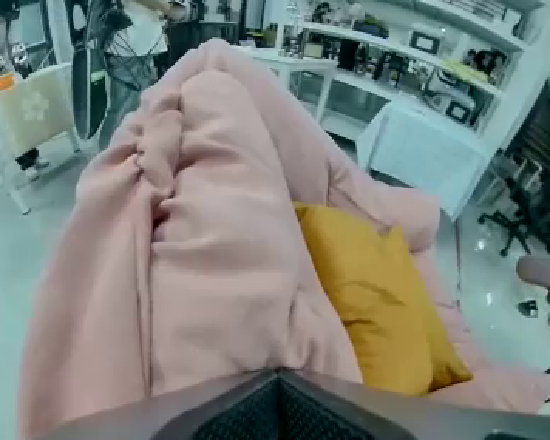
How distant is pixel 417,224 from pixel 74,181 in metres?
Approx. 2.10 m
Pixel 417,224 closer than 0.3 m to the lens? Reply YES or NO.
NO
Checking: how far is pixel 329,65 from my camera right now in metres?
Approx. 1.65 m
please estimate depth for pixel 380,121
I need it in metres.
Approx. 1.23 m
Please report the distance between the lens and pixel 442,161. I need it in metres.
Approx. 1.14 m
